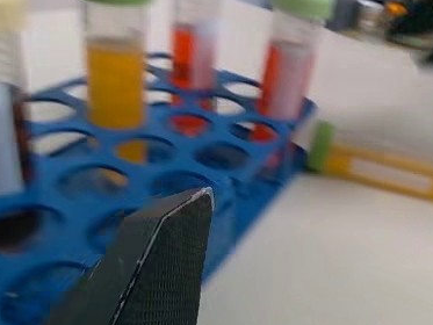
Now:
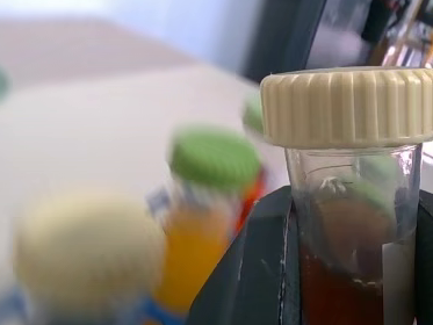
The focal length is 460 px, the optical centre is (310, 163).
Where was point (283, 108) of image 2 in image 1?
moved
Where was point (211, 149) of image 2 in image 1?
out of view
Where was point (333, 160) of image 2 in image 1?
moved
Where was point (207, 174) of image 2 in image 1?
out of view
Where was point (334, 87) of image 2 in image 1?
moved
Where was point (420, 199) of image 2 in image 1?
on the gripper
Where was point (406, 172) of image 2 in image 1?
moved
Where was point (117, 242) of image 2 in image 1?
out of view
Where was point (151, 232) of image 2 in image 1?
out of view
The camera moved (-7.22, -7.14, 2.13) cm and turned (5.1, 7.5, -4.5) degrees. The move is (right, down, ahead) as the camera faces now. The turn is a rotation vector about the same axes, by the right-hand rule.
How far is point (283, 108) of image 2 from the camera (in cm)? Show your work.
In image 1: it moved, so can't triangulate
Depth ≈ 7.9 cm
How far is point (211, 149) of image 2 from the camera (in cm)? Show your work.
In image 1: out of view, so can't triangulate
Depth ≈ 17.8 cm
